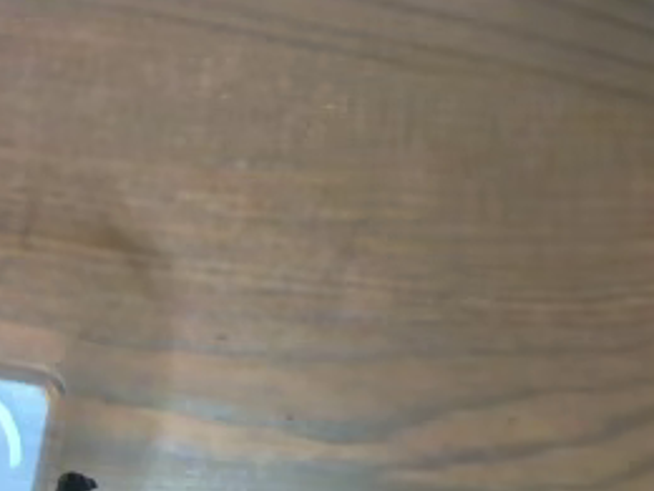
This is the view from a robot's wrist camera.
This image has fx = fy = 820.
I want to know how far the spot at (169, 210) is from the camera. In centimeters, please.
About 39.6cm.
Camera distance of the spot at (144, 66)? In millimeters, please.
The spot at (144, 66) sits about 408mm away.
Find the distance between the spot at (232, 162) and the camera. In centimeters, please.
Estimated at 39.6cm.
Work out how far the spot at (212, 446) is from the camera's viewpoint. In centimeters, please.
Close to 37.7cm.
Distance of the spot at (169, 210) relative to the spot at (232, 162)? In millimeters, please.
I get 36mm.
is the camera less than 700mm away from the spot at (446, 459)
yes
